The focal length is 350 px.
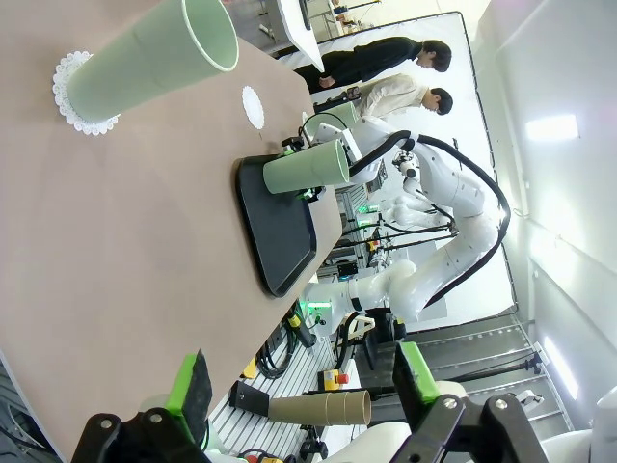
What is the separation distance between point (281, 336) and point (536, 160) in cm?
346.8

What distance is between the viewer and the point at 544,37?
2.145m

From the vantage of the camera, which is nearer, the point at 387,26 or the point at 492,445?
the point at 492,445

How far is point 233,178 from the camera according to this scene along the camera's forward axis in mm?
570

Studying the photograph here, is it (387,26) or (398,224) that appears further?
(387,26)

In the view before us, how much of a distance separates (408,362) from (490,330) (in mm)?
5183

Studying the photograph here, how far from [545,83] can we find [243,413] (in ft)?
11.140

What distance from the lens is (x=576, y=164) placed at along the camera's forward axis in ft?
7.481

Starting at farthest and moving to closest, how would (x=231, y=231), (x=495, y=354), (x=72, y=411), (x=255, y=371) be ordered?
(x=495, y=354) > (x=255, y=371) > (x=231, y=231) > (x=72, y=411)

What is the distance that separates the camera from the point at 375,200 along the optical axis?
327.7 cm

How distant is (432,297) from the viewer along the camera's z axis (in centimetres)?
104.3

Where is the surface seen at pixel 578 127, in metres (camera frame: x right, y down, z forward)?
(2.195, -0.874, 2.108)

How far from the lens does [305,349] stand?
1.093 m

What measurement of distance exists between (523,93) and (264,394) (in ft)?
12.186

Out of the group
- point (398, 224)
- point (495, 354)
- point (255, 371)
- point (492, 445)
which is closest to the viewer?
point (492, 445)

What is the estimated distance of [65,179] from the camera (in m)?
0.258

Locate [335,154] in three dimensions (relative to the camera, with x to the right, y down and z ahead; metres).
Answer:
(0.052, -0.148, 0.621)

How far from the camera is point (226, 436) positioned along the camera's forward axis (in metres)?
0.621

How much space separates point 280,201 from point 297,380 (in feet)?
1.869

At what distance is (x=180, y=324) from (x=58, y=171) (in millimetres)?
221

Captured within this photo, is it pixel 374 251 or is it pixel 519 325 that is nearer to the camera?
pixel 374 251

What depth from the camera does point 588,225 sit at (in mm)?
2267

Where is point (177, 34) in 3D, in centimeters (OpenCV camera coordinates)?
(-9.4, -14.6, 21.1)
